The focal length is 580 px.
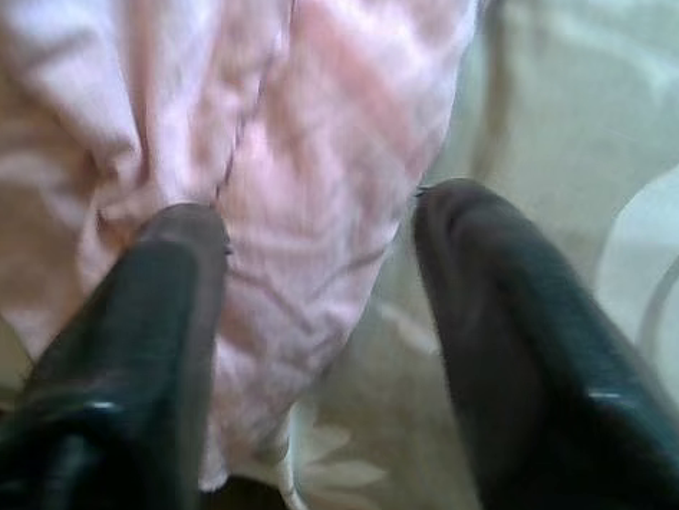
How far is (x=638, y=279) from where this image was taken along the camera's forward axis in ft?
0.484

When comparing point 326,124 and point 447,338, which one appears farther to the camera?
point 326,124

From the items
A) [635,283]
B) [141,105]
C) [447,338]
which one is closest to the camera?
[447,338]

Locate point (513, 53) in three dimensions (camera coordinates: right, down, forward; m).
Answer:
(0.046, -0.053, 0.157)

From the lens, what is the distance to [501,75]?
156 mm

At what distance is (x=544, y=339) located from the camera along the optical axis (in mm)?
63

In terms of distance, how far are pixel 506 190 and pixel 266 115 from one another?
0.066 meters

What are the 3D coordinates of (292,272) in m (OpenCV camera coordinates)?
(-0.011, 0.004, 0.128)

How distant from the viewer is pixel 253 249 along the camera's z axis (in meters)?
0.124

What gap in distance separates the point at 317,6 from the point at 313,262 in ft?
0.196

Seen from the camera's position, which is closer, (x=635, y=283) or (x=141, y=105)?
(x=141, y=105)

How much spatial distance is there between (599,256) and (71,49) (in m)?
0.133

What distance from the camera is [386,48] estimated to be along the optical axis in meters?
0.139

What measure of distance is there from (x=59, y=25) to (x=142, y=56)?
17 mm

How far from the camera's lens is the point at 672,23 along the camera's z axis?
0.538 feet

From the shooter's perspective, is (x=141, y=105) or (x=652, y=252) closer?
(x=141, y=105)

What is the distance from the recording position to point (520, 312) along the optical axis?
0.216ft

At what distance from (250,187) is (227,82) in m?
0.024

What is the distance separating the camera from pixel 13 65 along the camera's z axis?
0.362 ft

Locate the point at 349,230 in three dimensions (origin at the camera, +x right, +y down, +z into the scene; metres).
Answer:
(0.002, -0.005, 0.134)

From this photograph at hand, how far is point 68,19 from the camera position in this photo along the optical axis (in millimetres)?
116

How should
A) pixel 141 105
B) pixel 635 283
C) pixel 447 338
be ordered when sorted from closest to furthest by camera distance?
pixel 447 338 < pixel 141 105 < pixel 635 283
